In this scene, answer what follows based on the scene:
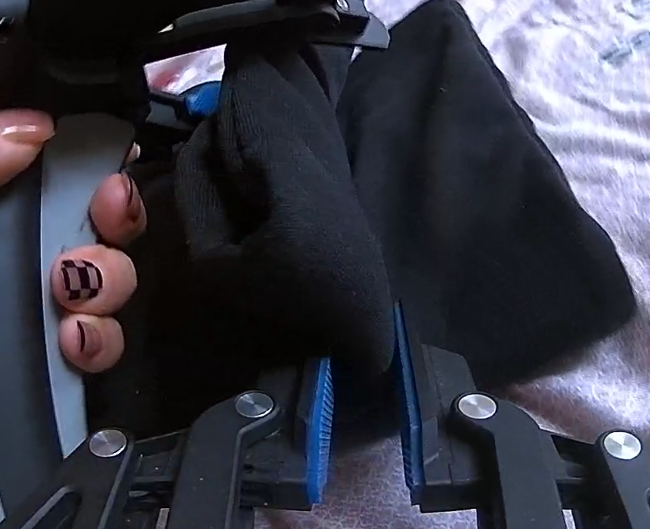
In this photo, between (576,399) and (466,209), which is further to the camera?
(466,209)

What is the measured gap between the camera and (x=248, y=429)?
0.253 ft

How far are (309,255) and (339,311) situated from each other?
13mm

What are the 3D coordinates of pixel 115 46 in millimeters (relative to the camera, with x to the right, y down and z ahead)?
(-54, -52, 102)

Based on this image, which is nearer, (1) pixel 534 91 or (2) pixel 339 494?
(2) pixel 339 494

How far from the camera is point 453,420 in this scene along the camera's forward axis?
0.08 metres

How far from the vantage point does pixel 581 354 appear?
4.28 inches

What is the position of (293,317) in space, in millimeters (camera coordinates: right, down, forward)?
(-7, 11, 98)

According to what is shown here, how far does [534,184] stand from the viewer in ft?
0.43

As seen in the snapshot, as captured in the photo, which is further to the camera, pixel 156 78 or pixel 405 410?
pixel 156 78

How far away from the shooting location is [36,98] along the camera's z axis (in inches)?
4.08

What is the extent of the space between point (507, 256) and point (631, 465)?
7.5 centimetres

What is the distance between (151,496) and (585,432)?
9.5 centimetres

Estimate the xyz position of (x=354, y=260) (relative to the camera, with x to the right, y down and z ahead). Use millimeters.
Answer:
(6, -1, 97)

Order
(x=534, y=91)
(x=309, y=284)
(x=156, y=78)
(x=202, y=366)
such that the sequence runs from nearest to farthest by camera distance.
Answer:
(x=309, y=284) → (x=202, y=366) → (x=534, y=91) → (x=156, y=78)

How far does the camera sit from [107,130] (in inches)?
5.07

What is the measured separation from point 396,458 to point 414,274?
0.05 meters

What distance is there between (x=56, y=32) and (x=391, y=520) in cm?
14.3

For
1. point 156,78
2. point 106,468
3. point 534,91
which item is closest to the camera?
point 106,468

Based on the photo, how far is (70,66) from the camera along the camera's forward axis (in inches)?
3.96

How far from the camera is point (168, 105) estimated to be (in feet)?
0.52

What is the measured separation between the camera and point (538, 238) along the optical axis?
0.12 m
